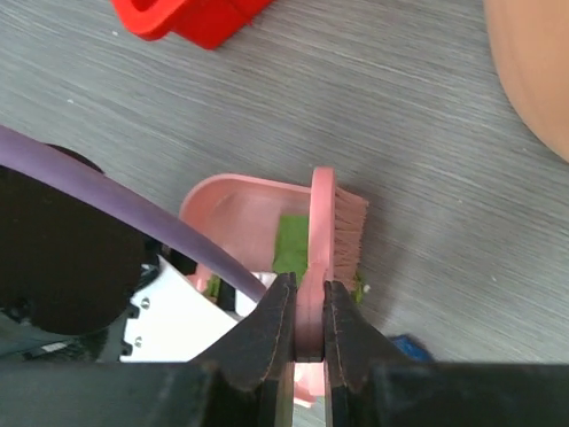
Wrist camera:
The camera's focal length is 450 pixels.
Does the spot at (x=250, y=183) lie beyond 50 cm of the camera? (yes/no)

no

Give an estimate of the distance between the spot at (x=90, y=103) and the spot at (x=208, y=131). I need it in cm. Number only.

12.6

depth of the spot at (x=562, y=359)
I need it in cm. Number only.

24.9

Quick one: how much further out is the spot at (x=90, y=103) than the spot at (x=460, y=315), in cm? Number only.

13.5

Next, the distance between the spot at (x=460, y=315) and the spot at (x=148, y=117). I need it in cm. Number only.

28.6

